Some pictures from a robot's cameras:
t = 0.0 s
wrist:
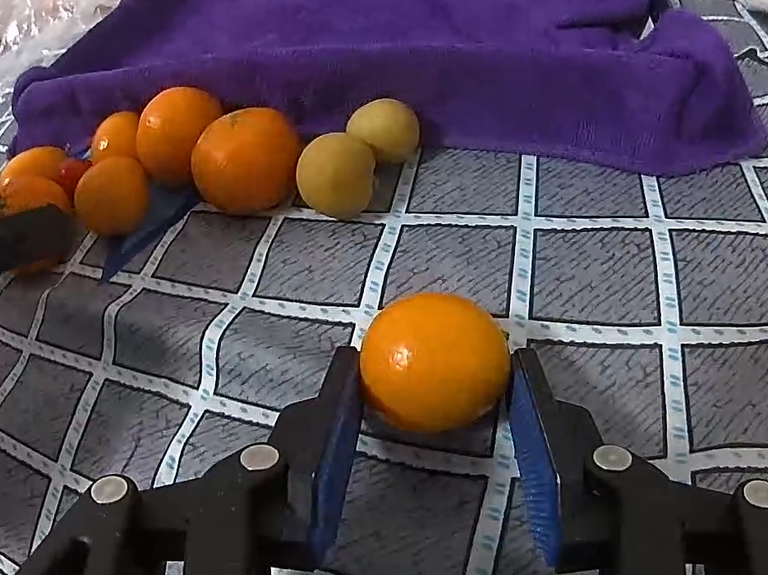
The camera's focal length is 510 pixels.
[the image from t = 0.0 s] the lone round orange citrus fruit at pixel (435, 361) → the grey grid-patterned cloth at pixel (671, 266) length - 8.2 cm.
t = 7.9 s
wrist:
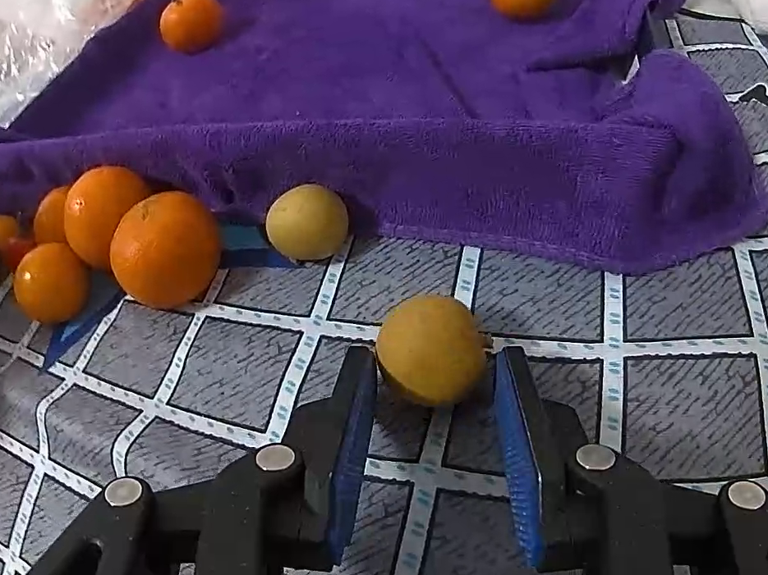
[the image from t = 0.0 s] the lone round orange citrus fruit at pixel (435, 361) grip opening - 3.3 cm.
